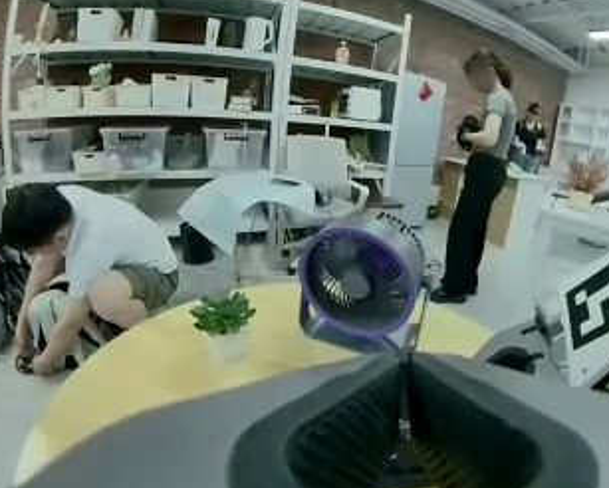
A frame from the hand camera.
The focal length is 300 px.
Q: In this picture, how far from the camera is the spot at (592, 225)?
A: 0.79 m
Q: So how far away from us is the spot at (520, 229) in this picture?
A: 2.35 m
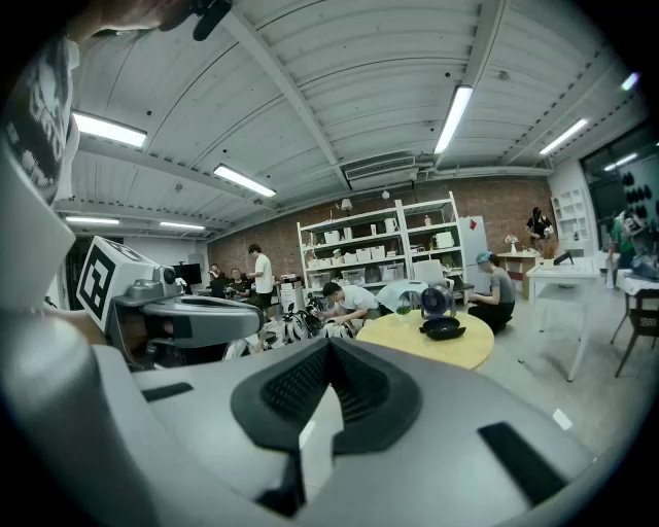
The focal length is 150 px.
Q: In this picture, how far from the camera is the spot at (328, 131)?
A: 1.79 m
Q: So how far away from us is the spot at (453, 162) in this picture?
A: 2.52 m
